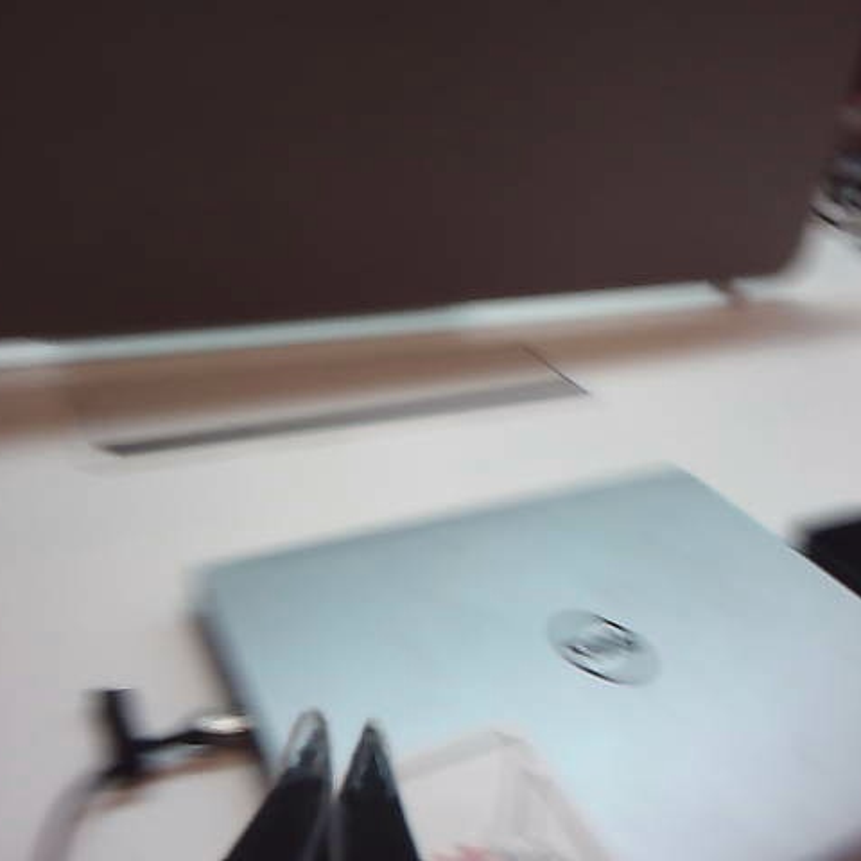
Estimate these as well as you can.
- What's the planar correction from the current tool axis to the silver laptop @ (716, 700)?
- The gripper should go 138 mm to the right and 198 mm down.
